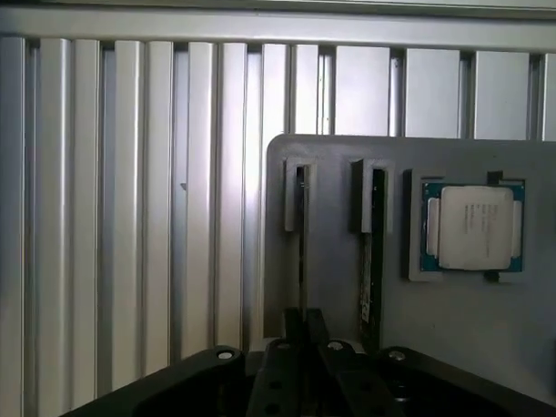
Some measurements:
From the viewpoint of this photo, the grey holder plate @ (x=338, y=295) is 191 mm away.
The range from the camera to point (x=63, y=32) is 192 mm.
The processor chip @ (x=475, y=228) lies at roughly 180 mm from the camera.
